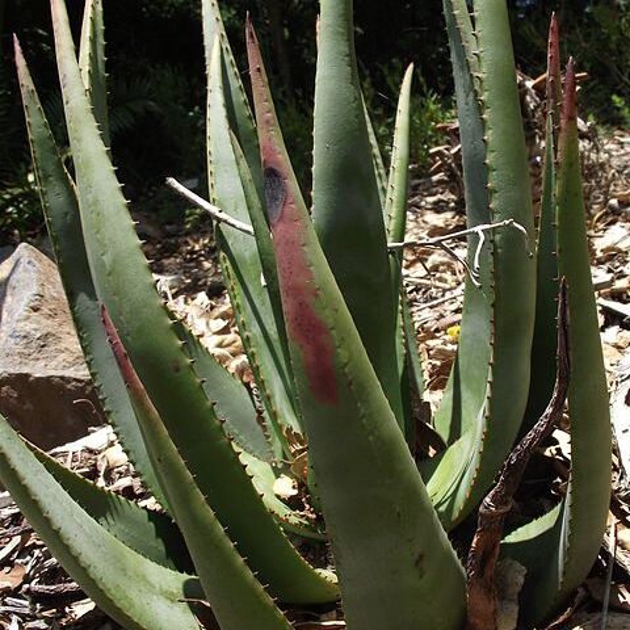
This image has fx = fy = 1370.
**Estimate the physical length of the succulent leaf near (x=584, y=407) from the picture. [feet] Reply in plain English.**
The span of the succulent leaf near (x=584, y=407) along its longest direction is 1.5 ft.

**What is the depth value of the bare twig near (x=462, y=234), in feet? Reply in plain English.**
Relative to the camera, the bare twig near (x=462, y=234) sits at a depth of 4.1 ft.

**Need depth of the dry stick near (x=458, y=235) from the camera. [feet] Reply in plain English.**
From the lens, the dry stick near (x=458, y=235) is about 4.0 ft away.

